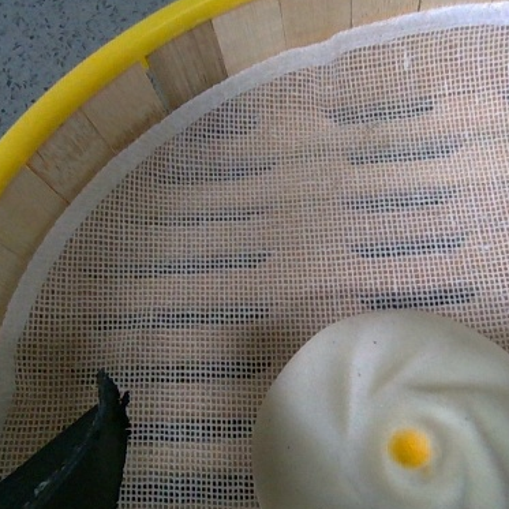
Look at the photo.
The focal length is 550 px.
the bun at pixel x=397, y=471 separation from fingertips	1.9 centimetres
